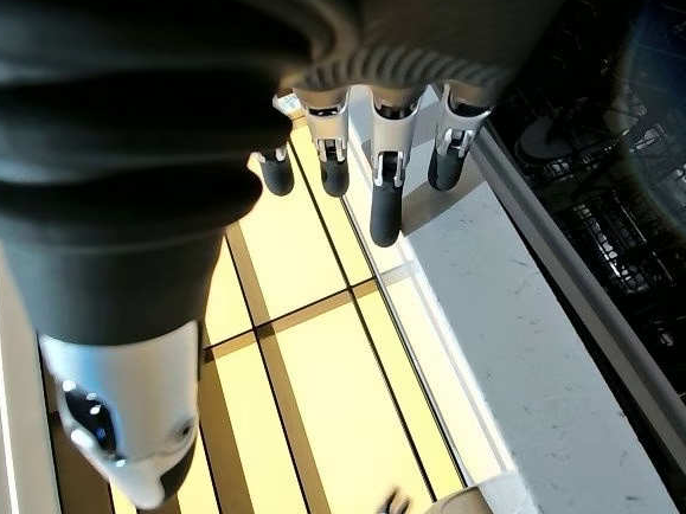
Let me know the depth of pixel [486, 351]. Pixel [486, 351] sits about 11.2 centimeters away.
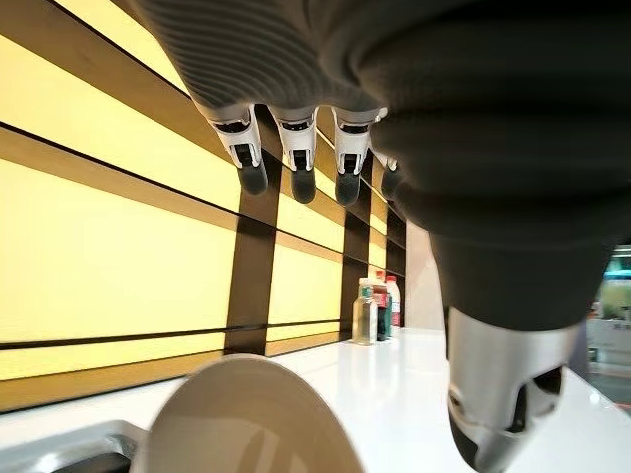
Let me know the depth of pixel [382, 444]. Pixel [382, 444] sits about 34.7 centimeters away.
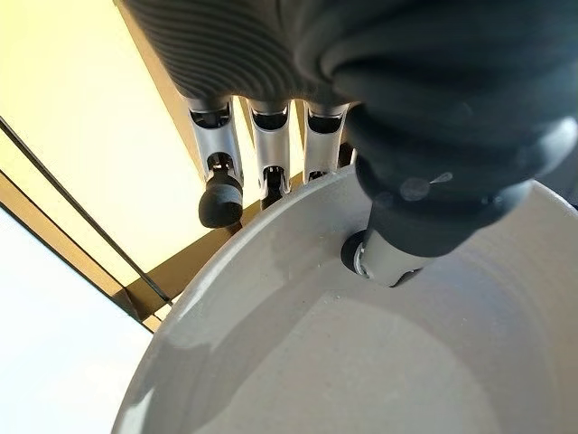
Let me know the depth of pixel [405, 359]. Pixel [405, 359] sits about 14.1 centimeters away.
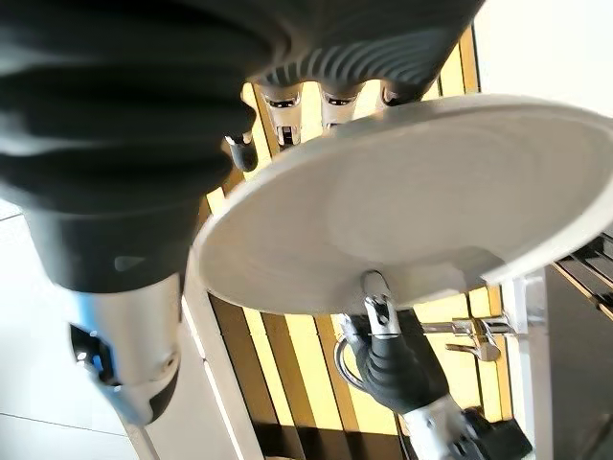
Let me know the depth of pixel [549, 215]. Pixel [549, 215] sits about 21.6 centimeters away.
